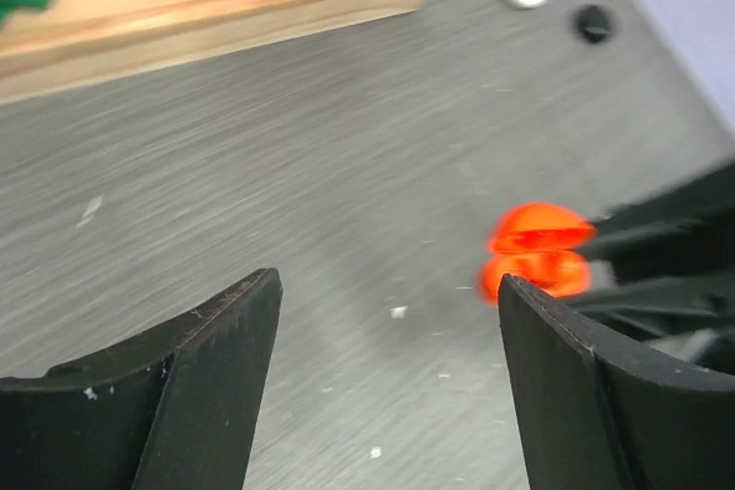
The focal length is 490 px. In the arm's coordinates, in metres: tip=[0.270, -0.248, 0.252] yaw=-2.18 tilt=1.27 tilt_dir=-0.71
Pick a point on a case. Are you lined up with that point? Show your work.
Case: at (537, 251)
Where the gripper would land, going straight down: (289, 358)
Gap right in the image ~ 0.081 m
Gap up in the image ~ 0.029 m
Image right, in the arm's axes = (cos(yaw), sin(yaw)) = (cos(-2.18), sin(-2.18)) = (-0.572, -0.820)
Image up, in the arm's axes = (-sin(yaw), cos(yaw)) = (0.820, -0.572)
Move = gap right * image right + gap up * image up = 0.081 * (-0.572, -0.820) + 0.029 * (0.820, -0.572) = (-0.023, -0.083) m
New position = tip + move = (0.270, -0.248) + (-0.023, -0.083) = (0.247, -0.331) m
Distance to move = sqrt((-0.023)**2 + (-0.083)**2) = 0.086 m
Lined up (within 0.02 m)? 0.086 >= 0.02, so no
